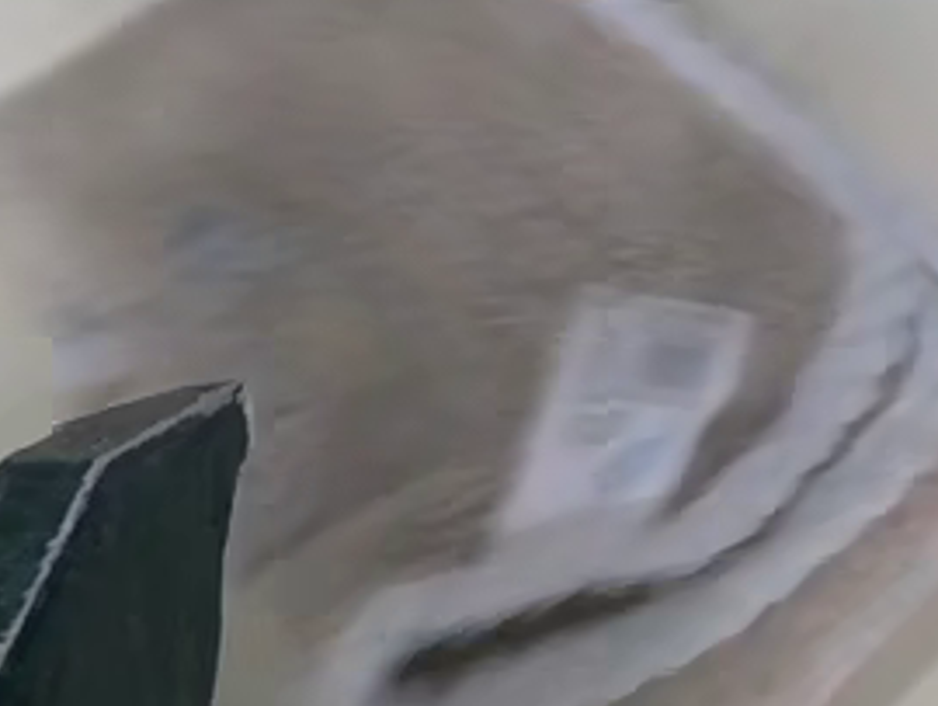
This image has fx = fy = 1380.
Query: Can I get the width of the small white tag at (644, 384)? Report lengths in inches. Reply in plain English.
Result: The width across the small white tag at (644, 384) works out to 1.0 inches.
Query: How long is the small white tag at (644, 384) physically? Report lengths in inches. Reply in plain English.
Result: The true length of the small white tag at (644, 384), not its pixel size, is 1.5 inches.
